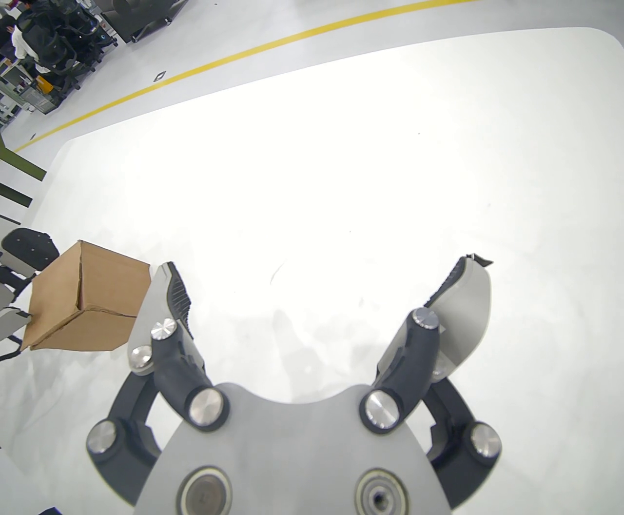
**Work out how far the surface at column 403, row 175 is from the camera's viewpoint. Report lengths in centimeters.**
21.5

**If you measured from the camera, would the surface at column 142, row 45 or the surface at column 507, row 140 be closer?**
surface at column 507, row 140

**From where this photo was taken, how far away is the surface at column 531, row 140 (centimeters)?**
18.5

